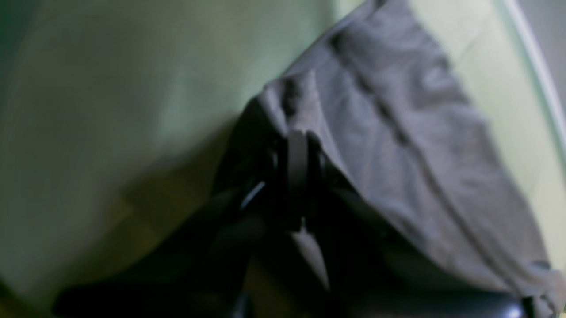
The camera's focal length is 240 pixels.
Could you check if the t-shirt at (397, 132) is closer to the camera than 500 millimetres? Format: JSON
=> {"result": true}
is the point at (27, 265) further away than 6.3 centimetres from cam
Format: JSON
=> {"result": true}
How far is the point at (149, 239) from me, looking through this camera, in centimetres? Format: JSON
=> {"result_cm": 14.2}
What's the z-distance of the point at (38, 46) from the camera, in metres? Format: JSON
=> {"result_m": 0.128}
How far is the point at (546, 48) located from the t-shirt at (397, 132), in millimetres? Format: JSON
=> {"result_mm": 487}
